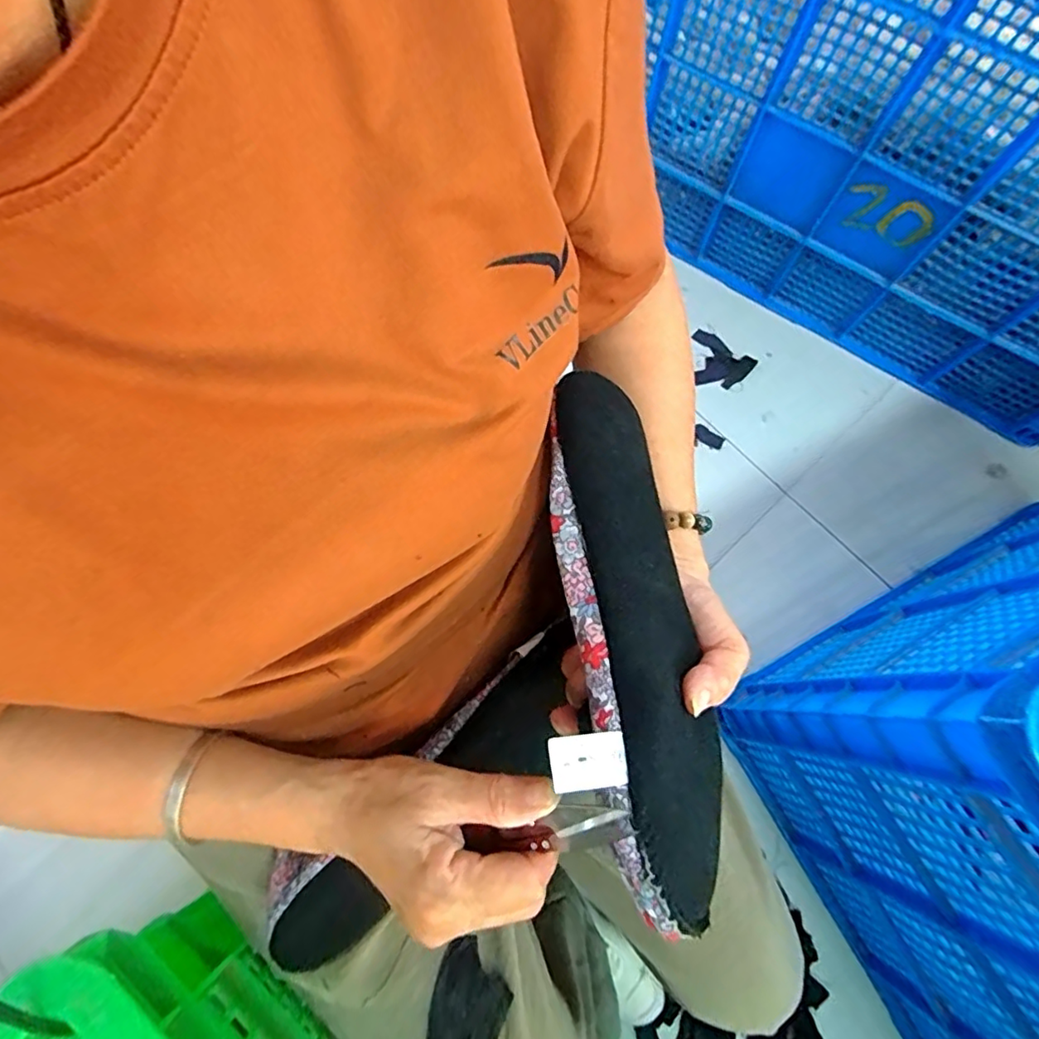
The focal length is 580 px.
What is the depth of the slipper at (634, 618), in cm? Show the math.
Edge pixels: (584, 371), (695, 937)
Actual size across the line of sight ~ 29.7 cm
Size in pixels = sqrt((695 - 584)**2 + (937 - 371)**2) = 577 px
Distance = focal length * actual size / size in pixels = 580 * 29.7 / 577 = 29.9 cm
